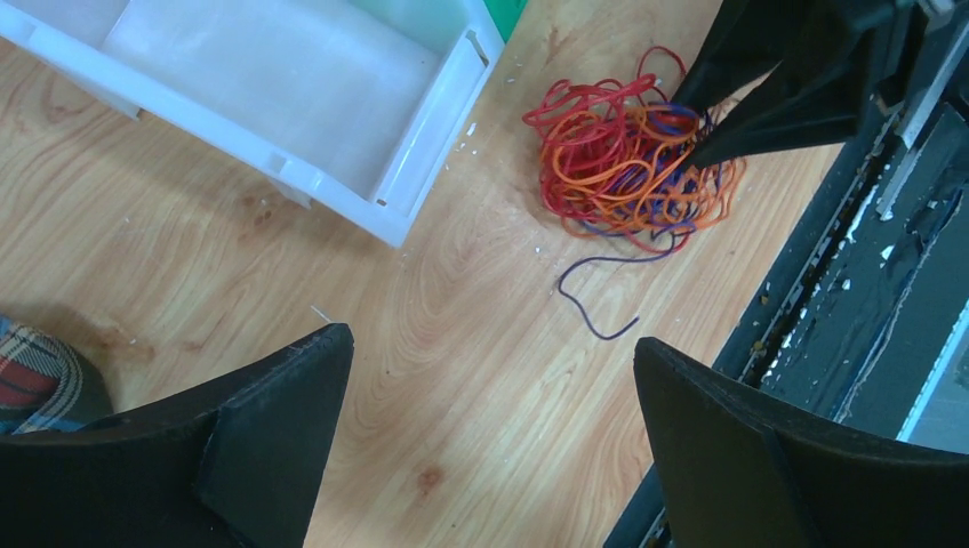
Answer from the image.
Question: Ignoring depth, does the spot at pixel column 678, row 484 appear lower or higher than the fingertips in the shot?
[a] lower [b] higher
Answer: a

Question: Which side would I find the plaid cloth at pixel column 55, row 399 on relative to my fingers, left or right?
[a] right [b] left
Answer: b

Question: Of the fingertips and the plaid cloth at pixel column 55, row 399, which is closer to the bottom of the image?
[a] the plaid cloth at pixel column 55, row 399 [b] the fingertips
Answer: a

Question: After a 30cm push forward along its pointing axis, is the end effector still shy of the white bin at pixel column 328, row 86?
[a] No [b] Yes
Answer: a

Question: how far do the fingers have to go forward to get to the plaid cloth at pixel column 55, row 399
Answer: 0.8cm

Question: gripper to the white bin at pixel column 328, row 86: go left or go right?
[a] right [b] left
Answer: b

